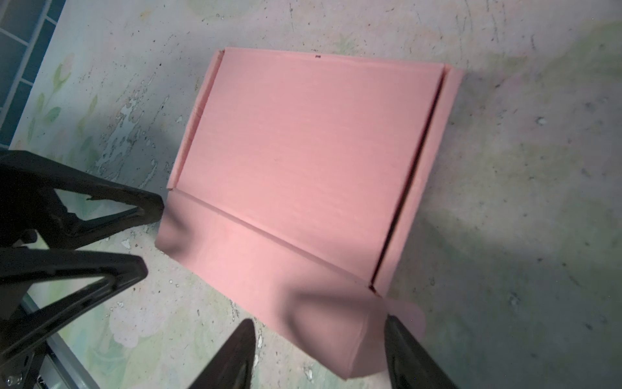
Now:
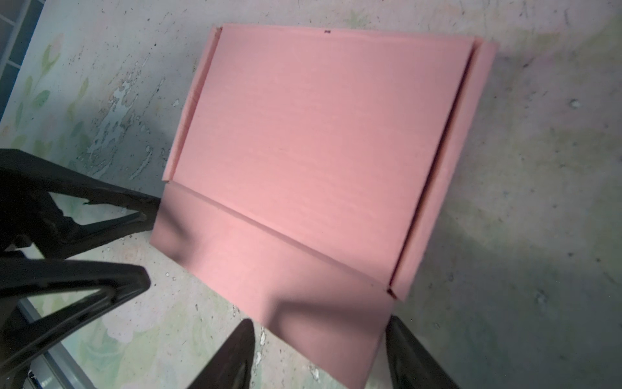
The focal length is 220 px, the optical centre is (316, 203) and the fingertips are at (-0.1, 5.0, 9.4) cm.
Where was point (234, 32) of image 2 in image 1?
[235, 55]
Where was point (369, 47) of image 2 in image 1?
[354, 71]
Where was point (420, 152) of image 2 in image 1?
[397, 164]
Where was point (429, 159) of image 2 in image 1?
[405, 170]
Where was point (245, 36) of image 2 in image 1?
[245, 59]
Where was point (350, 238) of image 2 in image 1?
[336, 240]
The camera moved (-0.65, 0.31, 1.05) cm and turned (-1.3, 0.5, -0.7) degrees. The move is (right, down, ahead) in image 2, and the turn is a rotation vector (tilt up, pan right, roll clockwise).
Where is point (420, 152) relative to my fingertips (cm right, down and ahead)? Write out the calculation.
Match in image 1: (397, 164)
Lens distortion: small
Corrected for the turn = (397, 164) rotated by (1.3, -0.5, 0.7) degrees = (396, 160)
Parallax in x = 396 - 420 = -24 px
Pixels from centre = 396 - 316 = 80 px
Depth = (focal length · move right - pixels from centre · move ahead) / parallax = (220 · (-0.65) - 80 · 1.05) / (-24) = (-143 - 84) / (-24) = -227 / (-24) = 9.5 cm
Right of the camera = (x - centre x) · depth / focal length = (420 - 316) · 9.5 / 220 = 4.5 cm
Down from the camera = (y - centre y) · depth / focal length = (152 - 203) · 9.5 / 220 = -2.2 cm
From the fingertips = (right, down, depth) - fingertips = (4.5, -2.2, 9.5) - (-0.1, 5.0, 9.4) = (4.6, -7.2, 0.1) cm
Would the fingertips close on that exact spot? no
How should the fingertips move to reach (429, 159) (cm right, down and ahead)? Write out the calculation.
Match in image 1: (405, 170)
Lens distortion: small
Corrected for the turn = (405, 170) rotated by (1.3, -0.5, 0.7) degrees = (404, 166)
Parallax in x = 404 - 429 = -25 px
Pixels from centre = 404 - 316 = 88 px
Depth = (focal length · move right - pixels from centre · move ahead) / parallax = (220 · (-0.65) - 88 · 1.05) / (-25) = (-143 - 92.4) / (-25) = -235.4 / (-25) = 9.4 cm
Right of the camera = (x - centre x) · depth / focal length = (429 - 316) · 9.4 / 220 = 4.8 cm
Down from the camera = (y - centre y) · depth / focal length = (159 - 203) · 9.4 / 220 = -1.9 cm
From the fingertips = (right, down, depth) - fingertips = (4.8, -1.9, 9.4) - (-0.1, 5.0, 9.4) = (4.9, -6.9, 0.0) cm
Would the fingertips close on that exact spot? no
